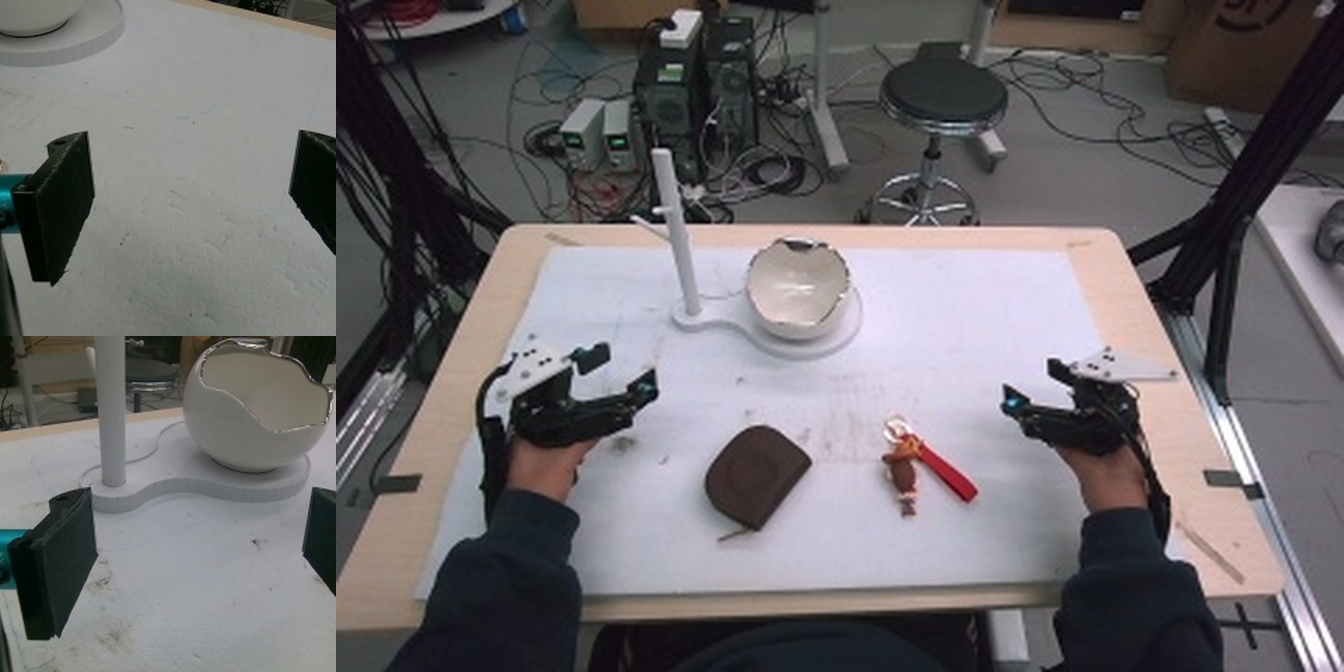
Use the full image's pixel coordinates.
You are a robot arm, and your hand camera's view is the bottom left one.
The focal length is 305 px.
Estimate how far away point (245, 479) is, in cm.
28.9
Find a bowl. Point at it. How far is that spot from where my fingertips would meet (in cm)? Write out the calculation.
Where the fingertips would meet: pixel (199, 524), depth: about 11.4 cm
Bowl: pixel (258, 405), depth: about 33.9 cm
Ahead = object depth - fingertip depth = 33.9 - 11.4 = 22.5 cm
Right of the fingertips: about 8.5 cm
Down from the fingertips: about -11.8 cm
Distance = sqrt(ahead^2 + right^2 + down^2) = sqrt(22.5^2 + 8.5^2 + (-11.8)^2) = 26.8 cm
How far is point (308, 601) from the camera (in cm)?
19.7
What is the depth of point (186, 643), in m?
0.167
